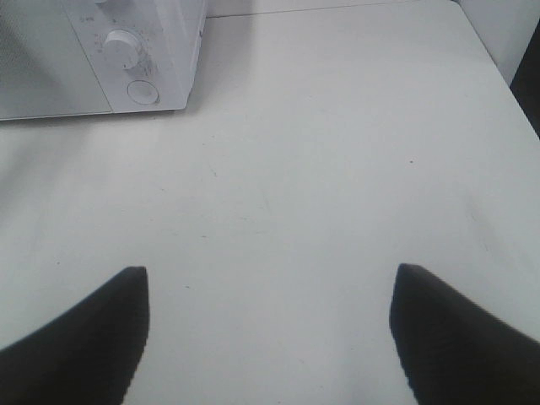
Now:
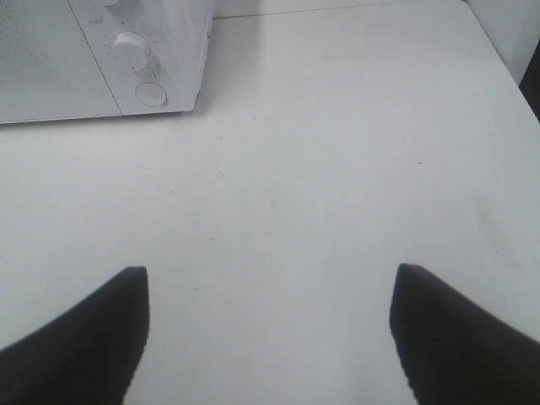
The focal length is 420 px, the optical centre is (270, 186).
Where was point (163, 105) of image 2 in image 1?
[155, 103]
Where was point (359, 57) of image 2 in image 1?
[351, 57]
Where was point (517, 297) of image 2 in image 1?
[508, 294]
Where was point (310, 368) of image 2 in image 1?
[302, 366]
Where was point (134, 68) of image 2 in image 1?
[126, 66]
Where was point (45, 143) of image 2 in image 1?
[35, 141]
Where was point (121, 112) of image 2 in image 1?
[112, 110]
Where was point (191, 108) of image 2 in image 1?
[184, 106]
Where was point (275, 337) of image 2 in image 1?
[268, 336]
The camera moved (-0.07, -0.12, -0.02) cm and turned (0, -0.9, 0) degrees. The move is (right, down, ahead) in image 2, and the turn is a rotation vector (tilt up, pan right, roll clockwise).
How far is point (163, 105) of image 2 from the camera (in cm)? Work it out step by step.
In image 1: (155, 103)
Lens distortion: small
Without the rotation = (155, 103) rotated by (0, 0.9, 0) degrees = (162, 103)
Disparity in y = 103 - 105 = -2 px, too small to triangulate
Depth by eye ≈ 51.7 cm
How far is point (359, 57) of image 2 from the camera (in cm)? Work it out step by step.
In image 1: (351, 57)
Lens distortion: small
Without the rotation = (351, 57) rotated by (0, 0.9, 0) degrees = (358, 57)
Disparity in x = 358 - 359 = -1 px, too small to triangulate
Depth by eye ≈ 59.2 cm
